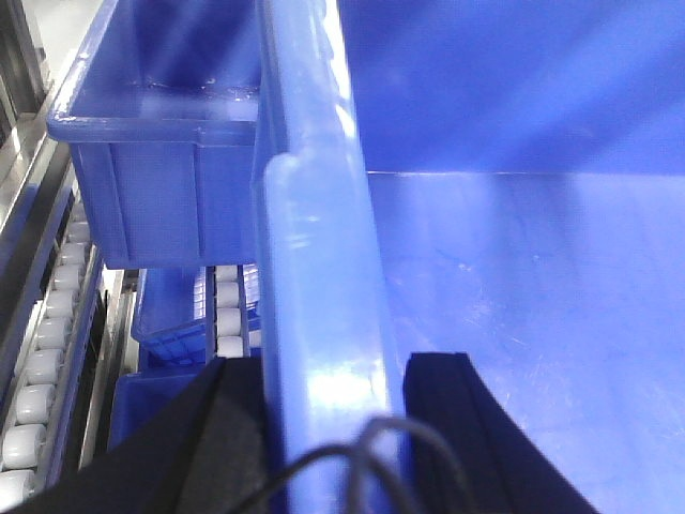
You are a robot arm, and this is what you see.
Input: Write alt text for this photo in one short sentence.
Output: A gripper with black fingers reaches over the wall of a blue plastic bin, with more bins and roller tracks beyond.
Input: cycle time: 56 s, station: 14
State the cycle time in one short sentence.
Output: The cycle time is 56 s.
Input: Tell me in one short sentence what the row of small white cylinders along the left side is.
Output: It is a roller track with white rollers.
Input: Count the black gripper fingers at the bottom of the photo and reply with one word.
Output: Two
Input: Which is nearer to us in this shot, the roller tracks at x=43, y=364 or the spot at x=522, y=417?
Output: spot at x=522, y=417
